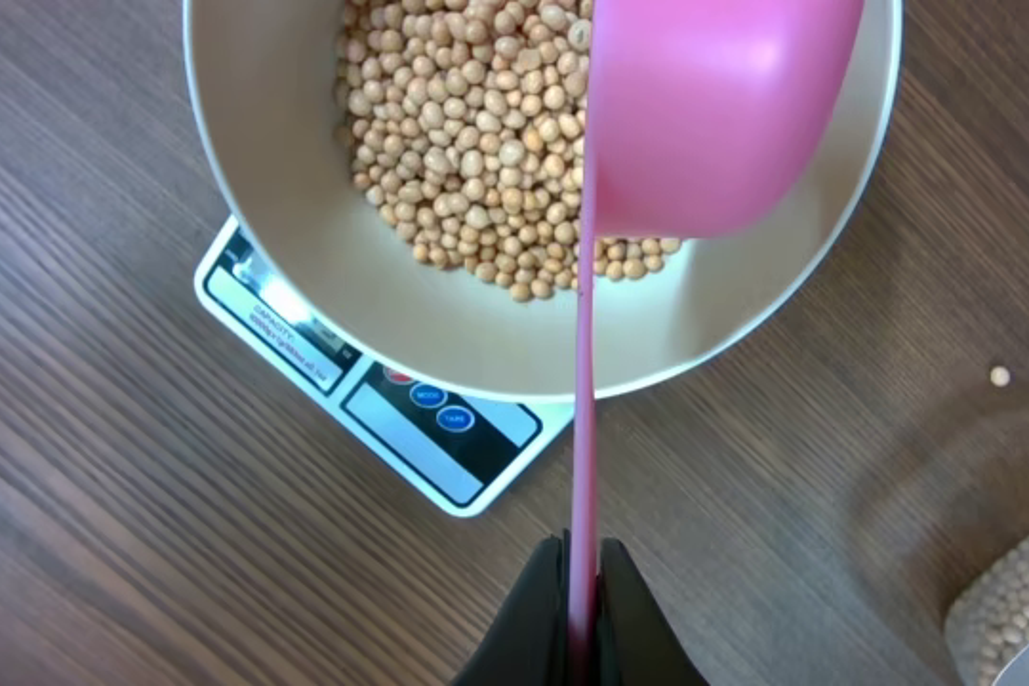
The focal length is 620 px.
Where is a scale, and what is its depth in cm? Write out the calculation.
Position in the image: (460, 441)
Edge pixels: (195, 284), (524, 467)
Size in pixels = √((524 - 195)² + (467 - 284)²) = 376 px
Actual size ≈ 15.3 cm
Distance = focal length × actual size / size in pixels = 620 × 15.3 / 376 = 25.2 cm
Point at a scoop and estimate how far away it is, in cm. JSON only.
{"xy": [717, 73], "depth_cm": 10.2}
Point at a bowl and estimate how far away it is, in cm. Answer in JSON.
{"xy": [433, 322], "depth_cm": 18.1}
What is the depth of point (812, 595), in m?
0.274
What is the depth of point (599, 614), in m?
0.074
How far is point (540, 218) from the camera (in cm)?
20.4
